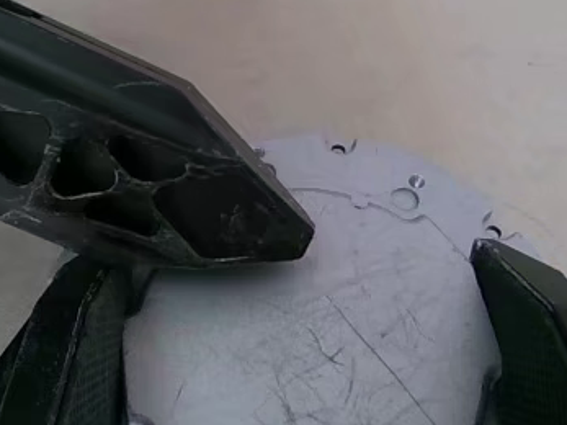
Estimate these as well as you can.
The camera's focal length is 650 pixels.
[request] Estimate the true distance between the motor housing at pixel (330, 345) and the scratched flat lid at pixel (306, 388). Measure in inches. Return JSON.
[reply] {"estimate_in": 0.3}
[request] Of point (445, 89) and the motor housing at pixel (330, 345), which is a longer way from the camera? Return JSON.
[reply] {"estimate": "point (445, 89)"}
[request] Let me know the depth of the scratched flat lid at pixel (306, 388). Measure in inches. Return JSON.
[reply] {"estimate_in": 3.6}
